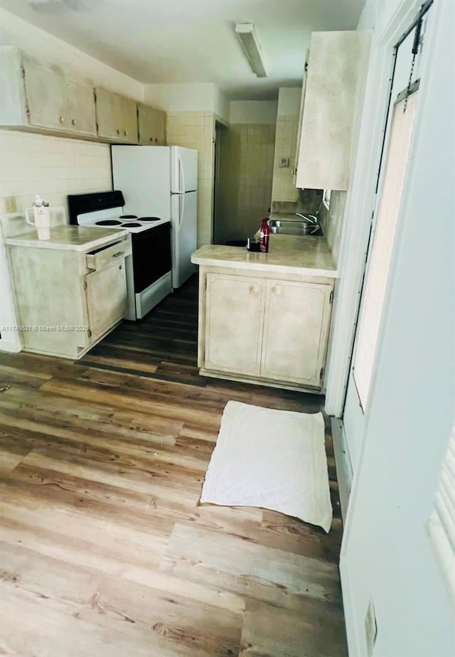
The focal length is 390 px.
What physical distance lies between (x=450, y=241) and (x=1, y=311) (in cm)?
321

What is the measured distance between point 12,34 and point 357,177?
103 inches

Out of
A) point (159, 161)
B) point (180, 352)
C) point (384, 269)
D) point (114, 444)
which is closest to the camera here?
point (384, 269)

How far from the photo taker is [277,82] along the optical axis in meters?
4.61

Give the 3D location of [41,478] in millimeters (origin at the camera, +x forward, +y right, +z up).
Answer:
(1933, -917, -741)

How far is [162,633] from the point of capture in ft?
4.29

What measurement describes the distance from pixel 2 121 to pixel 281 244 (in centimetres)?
210

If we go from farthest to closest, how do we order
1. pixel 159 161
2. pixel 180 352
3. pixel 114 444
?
1. pixel 159 161
2. pixel 180 352
3. pixel 114 444

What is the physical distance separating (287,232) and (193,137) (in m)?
1.96

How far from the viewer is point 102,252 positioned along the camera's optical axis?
3.10 metres

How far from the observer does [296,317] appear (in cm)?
256

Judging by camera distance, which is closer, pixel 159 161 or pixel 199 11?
pixel 199 11

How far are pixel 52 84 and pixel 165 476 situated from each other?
2746 mm

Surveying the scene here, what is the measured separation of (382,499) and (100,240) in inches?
106

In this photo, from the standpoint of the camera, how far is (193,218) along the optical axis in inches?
193

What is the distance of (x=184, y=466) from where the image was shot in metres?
2.04

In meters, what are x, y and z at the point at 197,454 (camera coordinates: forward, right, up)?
(2.13, -0.16, -0.69)

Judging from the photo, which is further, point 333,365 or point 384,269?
point 333,365

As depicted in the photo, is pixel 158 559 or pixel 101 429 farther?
pixel 101 429

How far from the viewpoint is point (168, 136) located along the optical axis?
5.04 metres

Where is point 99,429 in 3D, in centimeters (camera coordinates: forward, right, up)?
(231, -75, -59)

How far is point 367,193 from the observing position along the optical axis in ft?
6.59

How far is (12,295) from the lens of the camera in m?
3.05
